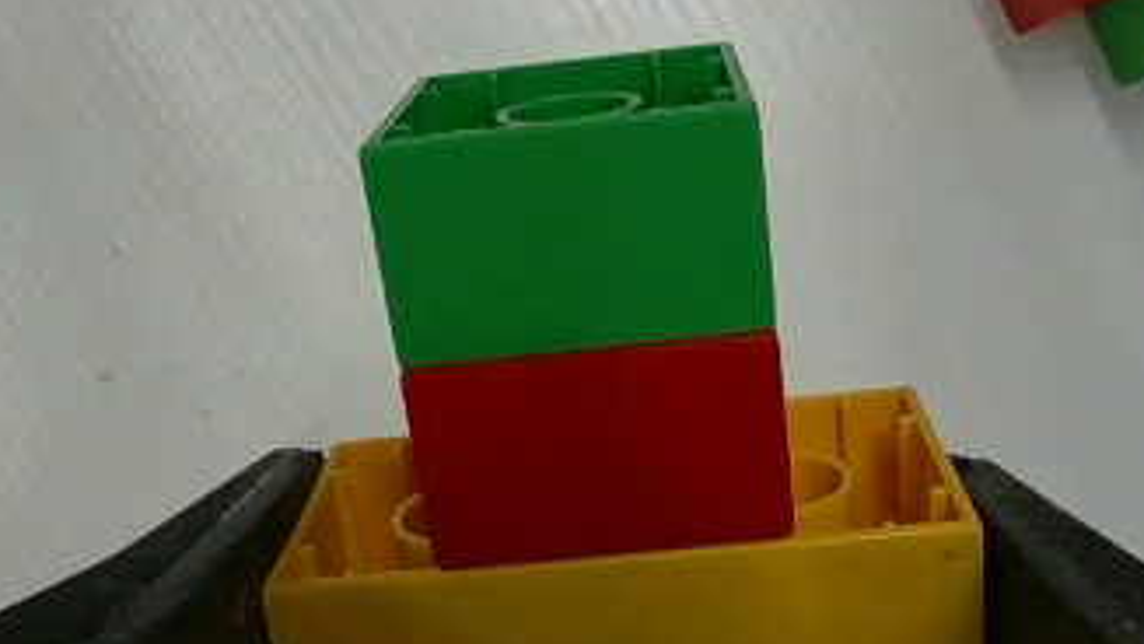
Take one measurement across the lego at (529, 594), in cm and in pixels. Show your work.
Physical span ≈ 6.3 cm
Opposite edges: (268, 618), (979, 553)
Apparent span = √((979 - 268)² + (618 - 553)²) = 714 px
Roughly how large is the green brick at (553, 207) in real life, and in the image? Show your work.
Physical span ≈ 3.1 cm
Opposite edges: (375, 227), (761, 184)
Apparent span = √((761 - 375)² + (227 - 184)²) = 388 px
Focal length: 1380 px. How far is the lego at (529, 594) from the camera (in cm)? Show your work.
Distance from the camera = focal length · physical span / apparent span = 1380 · 6.3 / 714 = 12.2 cm
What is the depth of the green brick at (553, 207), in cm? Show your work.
Distance from the camera = focal length · physical span / apparent span = 1380 · 3.1 / 388 = 11.0 cm
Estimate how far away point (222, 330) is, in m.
0.270
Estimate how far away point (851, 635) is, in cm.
12.1
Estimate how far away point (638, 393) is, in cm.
11.5
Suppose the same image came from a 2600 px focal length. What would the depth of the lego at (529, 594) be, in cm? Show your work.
Distance from the camera = focal length · physical span / apparent span = 2600 · 6.3 / 714 = 22.9 cm
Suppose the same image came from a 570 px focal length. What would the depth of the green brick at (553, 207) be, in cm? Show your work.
Distance from the camera = focal length · physical span / apparent span = 570 · 3.1 / 388 = 4.6 cm
